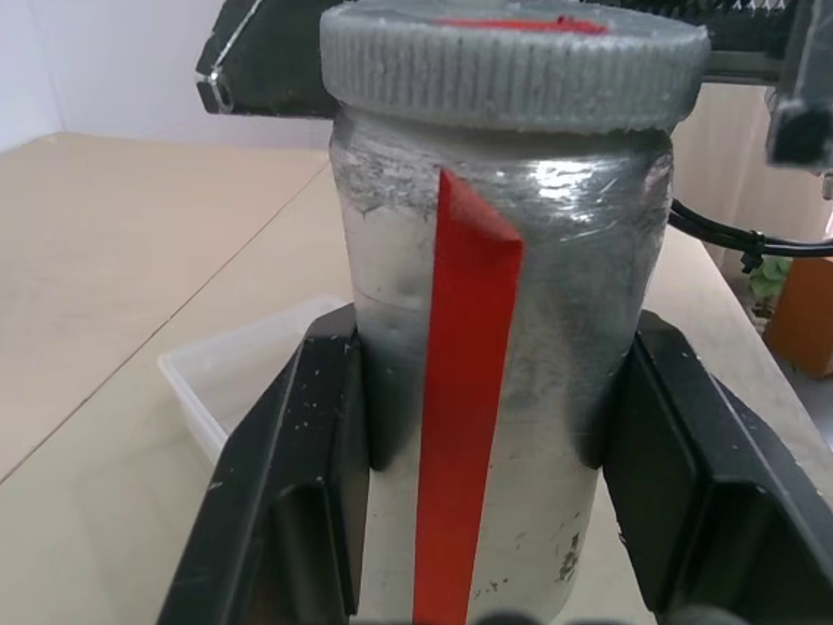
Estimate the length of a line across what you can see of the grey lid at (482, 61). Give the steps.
True size ~ 4.1 cm
Edges: (322, 54), (701, 71)
Size in pixels = sqrt((701 - 322)**2 + (71 - 54)**2) = 379 px
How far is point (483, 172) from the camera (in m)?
0.060
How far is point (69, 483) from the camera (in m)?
0.252
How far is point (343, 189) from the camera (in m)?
0.070
